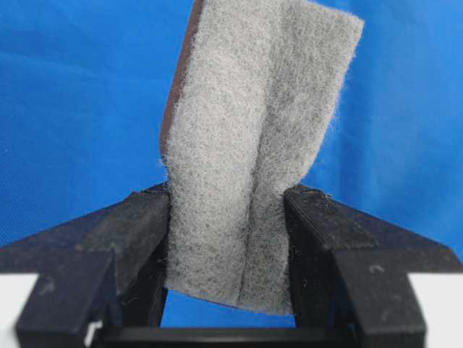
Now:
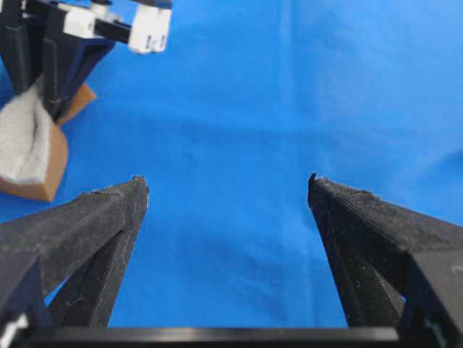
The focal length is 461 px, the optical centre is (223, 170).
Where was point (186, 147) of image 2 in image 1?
hidden
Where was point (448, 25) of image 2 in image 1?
out of view
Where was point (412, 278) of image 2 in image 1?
on the gripper
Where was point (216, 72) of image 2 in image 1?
hidden
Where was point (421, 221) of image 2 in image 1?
on the gripper
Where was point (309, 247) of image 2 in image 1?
hidden
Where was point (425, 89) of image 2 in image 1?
out of view
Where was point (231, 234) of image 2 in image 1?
hidden
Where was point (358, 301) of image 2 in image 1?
on the gripper
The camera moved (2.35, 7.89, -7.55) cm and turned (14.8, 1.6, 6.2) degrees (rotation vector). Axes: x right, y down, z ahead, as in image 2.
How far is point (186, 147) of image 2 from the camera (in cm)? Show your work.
Match in image 1: hidden, so can't triangulate
Depth by eye ≈ 34.9 cm
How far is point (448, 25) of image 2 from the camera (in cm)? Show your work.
Match in image 1: out of view, so can't triangulate
Depth by eye ≈ 44.2 cm
